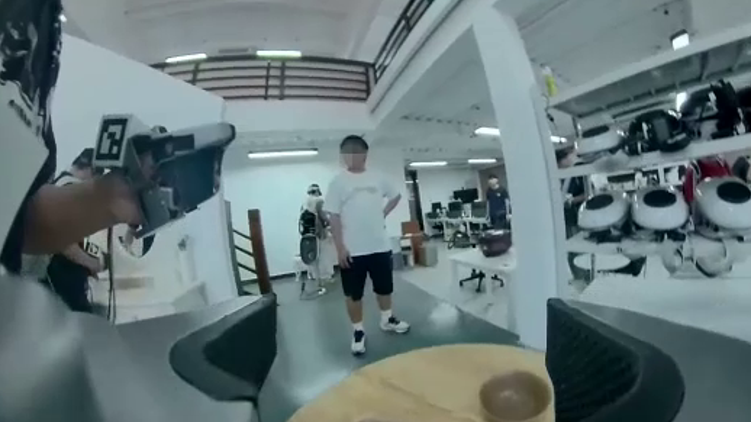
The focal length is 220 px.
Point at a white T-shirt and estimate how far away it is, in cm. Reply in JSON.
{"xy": [358, 197], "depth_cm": 168.2}
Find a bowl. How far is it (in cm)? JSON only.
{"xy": [500, 390], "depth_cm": 29.0}
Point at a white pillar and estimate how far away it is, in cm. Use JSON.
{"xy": [516, 99], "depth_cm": 123.7}
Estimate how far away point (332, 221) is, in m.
1.663
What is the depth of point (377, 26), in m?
5.090
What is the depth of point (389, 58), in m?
3.306
